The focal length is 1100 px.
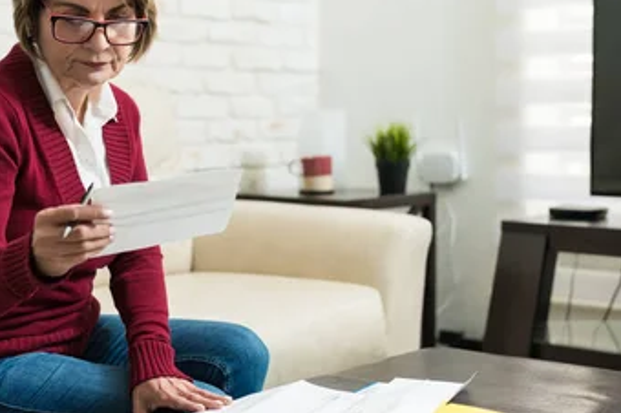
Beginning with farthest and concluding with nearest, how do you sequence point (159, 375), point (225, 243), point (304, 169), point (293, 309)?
point (304, 169)
point (225, 243)
point (293, 309)
point (159, 375)

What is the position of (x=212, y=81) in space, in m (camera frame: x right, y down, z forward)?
(-0.28, -0.36, 3.20)

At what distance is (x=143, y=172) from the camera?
174 cm

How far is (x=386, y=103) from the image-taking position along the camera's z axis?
3474mm

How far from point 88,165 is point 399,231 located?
3.20 feet

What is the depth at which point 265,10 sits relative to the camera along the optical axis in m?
3.38

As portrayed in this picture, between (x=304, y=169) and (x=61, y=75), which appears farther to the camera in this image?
(x=304, y=169)

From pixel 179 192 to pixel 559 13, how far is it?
197 cm

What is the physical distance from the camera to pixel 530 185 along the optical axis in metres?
3.14

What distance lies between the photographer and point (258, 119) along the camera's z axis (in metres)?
3.37

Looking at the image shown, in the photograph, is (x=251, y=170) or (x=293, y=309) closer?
(x=293, y=309)

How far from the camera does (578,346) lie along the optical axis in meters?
2.52

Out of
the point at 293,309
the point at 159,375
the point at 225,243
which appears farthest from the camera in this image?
the point at 225,243

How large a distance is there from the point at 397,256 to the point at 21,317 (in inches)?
42.0

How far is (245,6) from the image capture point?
331 cm

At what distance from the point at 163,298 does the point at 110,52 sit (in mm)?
369

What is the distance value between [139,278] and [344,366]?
0.72 metres

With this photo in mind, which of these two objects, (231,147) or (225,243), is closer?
(225,243)

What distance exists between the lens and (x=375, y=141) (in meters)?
3.22

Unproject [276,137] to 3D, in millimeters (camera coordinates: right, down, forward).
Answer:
(-105, -213, 3432)

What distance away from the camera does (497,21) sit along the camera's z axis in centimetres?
319

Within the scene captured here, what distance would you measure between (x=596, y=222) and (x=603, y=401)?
1.13 meters

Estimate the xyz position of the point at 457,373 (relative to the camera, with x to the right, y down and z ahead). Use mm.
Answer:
(209, 238, 1584)
